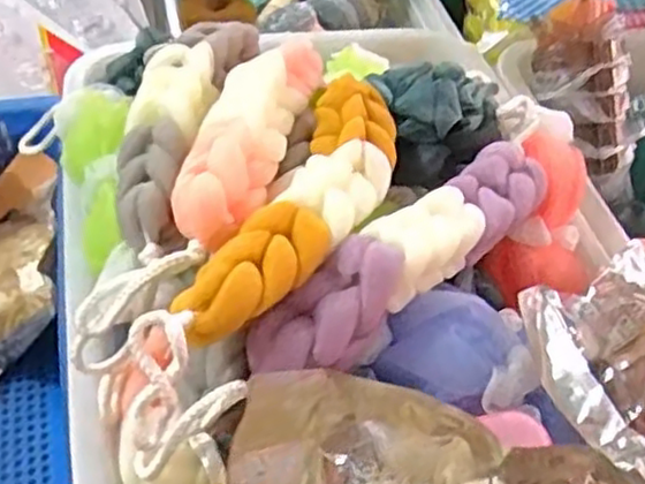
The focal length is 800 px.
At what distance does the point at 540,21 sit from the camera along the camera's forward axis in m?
0.814

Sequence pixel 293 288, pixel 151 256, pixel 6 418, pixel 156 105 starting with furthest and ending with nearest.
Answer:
1. pixel 6 418
2. pixel 156 105
3. pixel 151 256
4. pixel 293 288

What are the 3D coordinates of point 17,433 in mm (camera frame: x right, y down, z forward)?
(-247, 156, 664)

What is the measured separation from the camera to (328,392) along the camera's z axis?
285mm

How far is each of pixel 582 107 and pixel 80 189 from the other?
1.592 ft

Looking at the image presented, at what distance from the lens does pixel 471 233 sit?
1.702 ft

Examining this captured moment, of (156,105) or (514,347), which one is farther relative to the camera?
(156,105)

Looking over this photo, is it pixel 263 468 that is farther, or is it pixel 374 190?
pixel 374 190

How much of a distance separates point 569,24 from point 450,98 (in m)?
0.257

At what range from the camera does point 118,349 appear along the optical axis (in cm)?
51.2

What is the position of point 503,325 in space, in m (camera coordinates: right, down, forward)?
(0.119, 0.055, 0.521)

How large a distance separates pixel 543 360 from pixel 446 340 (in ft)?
0.212

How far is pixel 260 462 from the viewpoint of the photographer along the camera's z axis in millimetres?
284

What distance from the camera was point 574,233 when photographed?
626 millimetres

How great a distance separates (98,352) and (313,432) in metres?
0.262

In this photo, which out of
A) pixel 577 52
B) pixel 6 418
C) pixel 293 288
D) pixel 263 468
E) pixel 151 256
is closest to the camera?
pixel 263 468

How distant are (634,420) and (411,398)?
0.807 feet

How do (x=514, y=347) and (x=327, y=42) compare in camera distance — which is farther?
(x=327, y=42)

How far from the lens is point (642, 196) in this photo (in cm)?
82.8

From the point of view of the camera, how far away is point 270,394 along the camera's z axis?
0.279m

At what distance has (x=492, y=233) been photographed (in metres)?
0.540

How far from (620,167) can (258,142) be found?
1.445 feet

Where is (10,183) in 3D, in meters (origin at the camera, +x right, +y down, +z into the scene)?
(-0.286, -0.053, 0.752)
